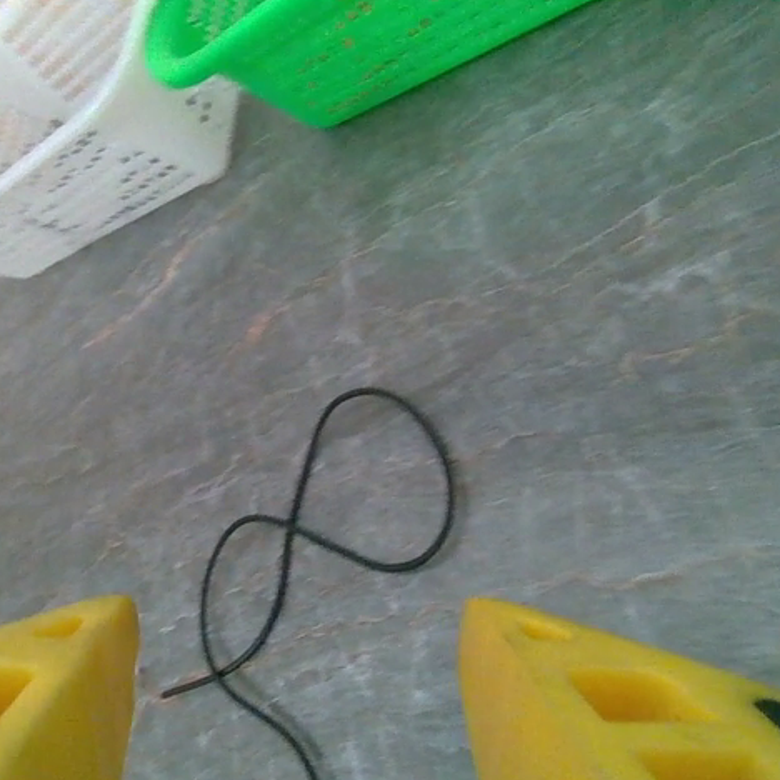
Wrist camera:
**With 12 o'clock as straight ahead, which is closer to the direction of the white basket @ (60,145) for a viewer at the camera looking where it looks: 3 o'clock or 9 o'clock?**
9 o'clock

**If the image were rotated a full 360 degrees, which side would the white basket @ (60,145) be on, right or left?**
left

